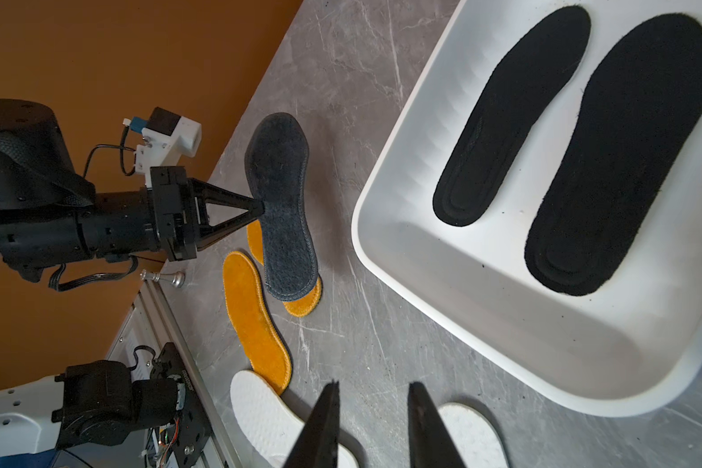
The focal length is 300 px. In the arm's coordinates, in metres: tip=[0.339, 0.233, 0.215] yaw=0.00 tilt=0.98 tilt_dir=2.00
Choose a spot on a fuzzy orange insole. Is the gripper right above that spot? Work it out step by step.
Fuzzy orange insole: pixel (262, 342)
Going straight down, the gripper lands at: (501, 378)
Error right in the image ≈ -0.302 m
Error up in the image ≈ 0.031 m
Image right, in the arm's axes = (cos(yaw), sin(yaw)) = (cos(0.00), sin(0.00)) = (1.000, 0.000)
Image up, in the arm's axes = (-sin(yaw), cos(yaw)) = (0.000, 1.000)
Move = error right × image right + error up × image up = -0.302 × (1.000, 0.000) + 0.031 × (0.000, 1.000) = (-0.302, 0.031) m
Target = tip + move = (0.339, 0.233) + (-0.302, 0.031) = (0.037, 0.264) m
Length of the move = √((-0.302)² + 0.031²) = 0.304 m
Lined up (within 0.02 m)? 0.304 ≥ 0.02, so no
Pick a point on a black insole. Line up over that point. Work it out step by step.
Black insole: pixel (648, 90)
Going straight down, the gripper lands at: (501, 378)
Error right in the image ≈ 0.146 m
Error up in the image ≈ 0.204 m
Image right, in the arm's axes = (cos(yaw), sin(yaw)) = (cos(0.00), sin(0.00)) = (1.000, 0.000)
Image up, in the arm's axes = (-sin(yaw), cos(yaw)) = (0.000, 1.000)
Move = error right × image right + error up × image up = 0.146 × (1.000, 0.000) + 0.204 × (0.000, 1.000) = (0.146, 0.204) m
Target = tip + move = (0.339, 0.233) + (0.146, 0.204) = (0.485, 0.437) m
Length of the move = √(0.146² + 0.204²) = 0.251 m
Lined up before the move (within 0.02 m)? 0.251 ≥ 0.02, so no
